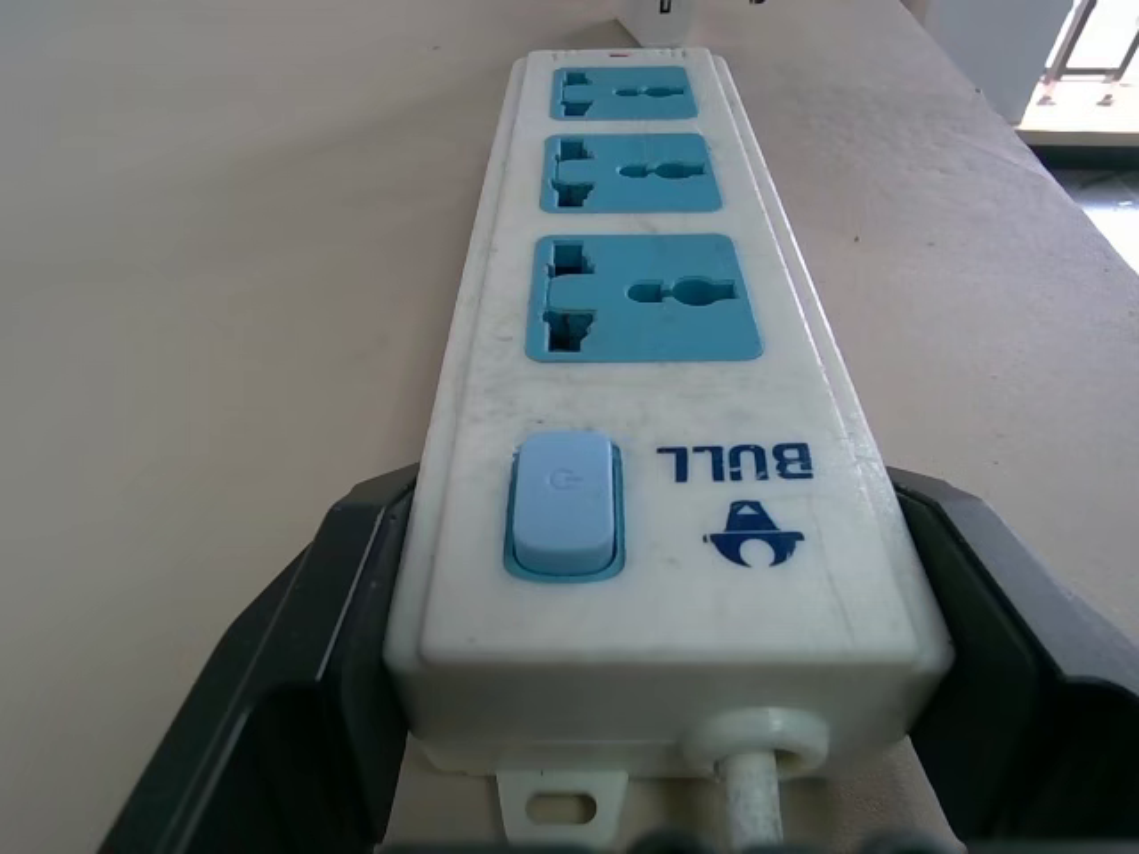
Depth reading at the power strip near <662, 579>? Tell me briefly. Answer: About 2.9 inches.
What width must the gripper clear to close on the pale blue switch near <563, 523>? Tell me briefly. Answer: I'd put it at 0.4 inches.
